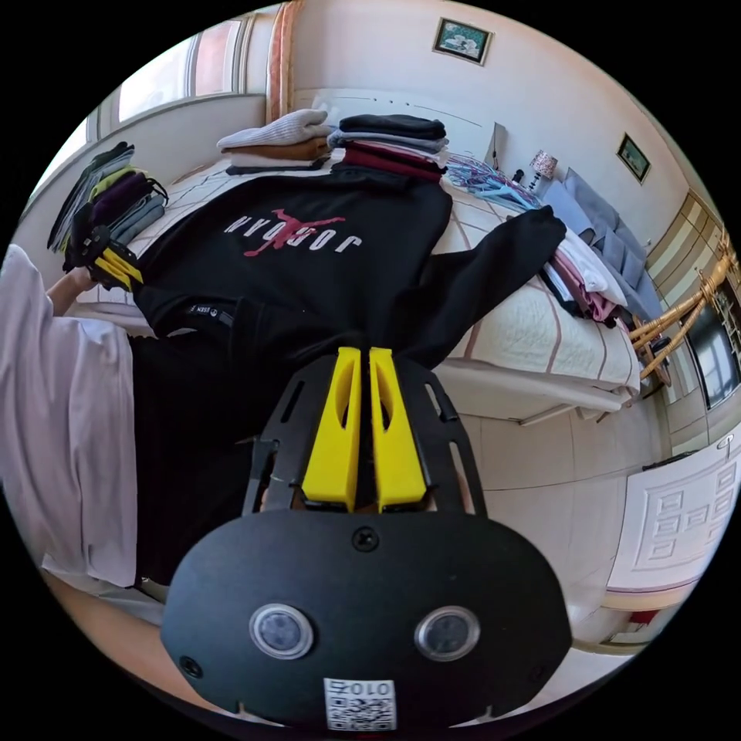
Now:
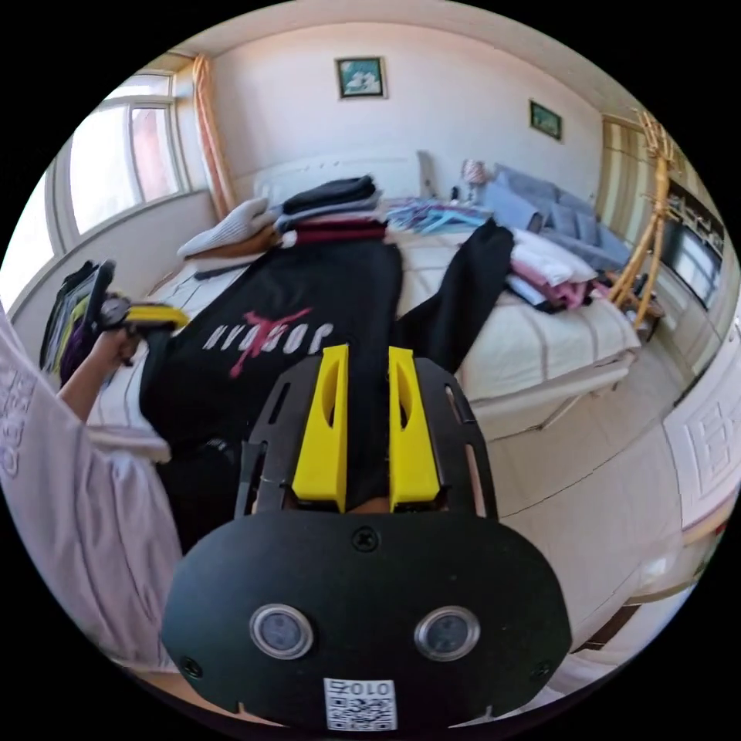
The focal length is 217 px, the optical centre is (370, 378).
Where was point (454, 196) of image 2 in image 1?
[516, 178]
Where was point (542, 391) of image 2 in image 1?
[540, 382]
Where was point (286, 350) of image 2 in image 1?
[312, 247]
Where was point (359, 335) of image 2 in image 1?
[389, 254]
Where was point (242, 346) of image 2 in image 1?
[266, 237]
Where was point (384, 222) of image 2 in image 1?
[442, 168]
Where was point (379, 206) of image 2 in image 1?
[441, 153]
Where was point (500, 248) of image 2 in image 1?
[549, 235]
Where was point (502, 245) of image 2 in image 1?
[552, 234]
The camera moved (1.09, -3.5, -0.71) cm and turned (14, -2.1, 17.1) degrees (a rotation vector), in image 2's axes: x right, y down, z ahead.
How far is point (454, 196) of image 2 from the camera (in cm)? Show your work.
Same point in image 1: (516, 178)
Lens distortion: too large to triangulate
Depth ~ 160.1 cm
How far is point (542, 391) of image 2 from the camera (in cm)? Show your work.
Same point in image 1: (540, 382)
Lens distortion: too large to triangulate
Depth ~ 33.2 cm
